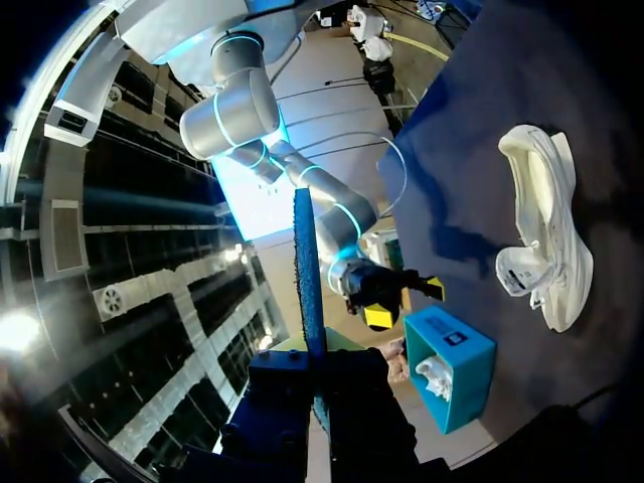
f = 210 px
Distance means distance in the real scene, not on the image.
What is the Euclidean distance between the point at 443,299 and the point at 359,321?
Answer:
8.3 feet.
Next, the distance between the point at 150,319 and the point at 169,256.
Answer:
5.2 feet.
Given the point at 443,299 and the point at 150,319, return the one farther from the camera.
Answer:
The point at 150,319.
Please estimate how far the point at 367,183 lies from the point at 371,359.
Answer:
7.3 feet.
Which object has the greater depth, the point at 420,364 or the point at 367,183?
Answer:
The point at 367,183.
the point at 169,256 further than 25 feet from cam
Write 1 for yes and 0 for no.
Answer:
0
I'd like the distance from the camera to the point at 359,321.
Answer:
8.5 feet.
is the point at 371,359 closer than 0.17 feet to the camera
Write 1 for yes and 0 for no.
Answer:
0
